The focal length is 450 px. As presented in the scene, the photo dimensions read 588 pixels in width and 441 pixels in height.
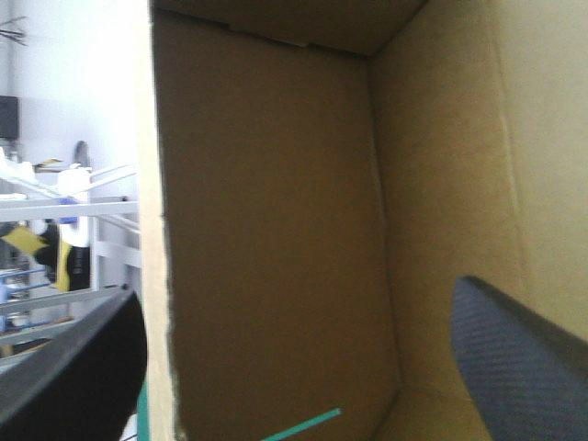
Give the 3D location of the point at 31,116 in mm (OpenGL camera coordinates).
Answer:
(-2292, 726, -4073)

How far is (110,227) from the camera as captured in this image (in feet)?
9.55

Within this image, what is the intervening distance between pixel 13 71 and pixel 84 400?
5.13m

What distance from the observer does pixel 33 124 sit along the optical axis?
13.248 feet

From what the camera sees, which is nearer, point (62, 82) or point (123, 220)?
point (123, 220)

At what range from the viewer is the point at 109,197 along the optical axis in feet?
9.36

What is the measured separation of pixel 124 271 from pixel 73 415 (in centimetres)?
303.0

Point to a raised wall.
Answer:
[277, 230]

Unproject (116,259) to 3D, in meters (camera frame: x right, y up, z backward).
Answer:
(-1.115, -0.396, -2.927)

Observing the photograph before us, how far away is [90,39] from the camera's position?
10.135 ft

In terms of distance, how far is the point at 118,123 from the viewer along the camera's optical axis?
8.995 feet

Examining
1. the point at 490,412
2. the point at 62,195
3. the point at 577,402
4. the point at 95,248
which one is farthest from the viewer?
the point at 95,248

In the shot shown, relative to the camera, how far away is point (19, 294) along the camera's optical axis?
3.43 m

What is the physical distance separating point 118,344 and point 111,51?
3080 mm

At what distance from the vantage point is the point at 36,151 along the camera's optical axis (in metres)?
4.00

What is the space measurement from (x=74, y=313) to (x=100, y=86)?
157.6cm

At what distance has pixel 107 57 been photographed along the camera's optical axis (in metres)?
2.88

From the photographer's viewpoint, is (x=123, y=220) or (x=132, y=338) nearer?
(x=132, y=338)
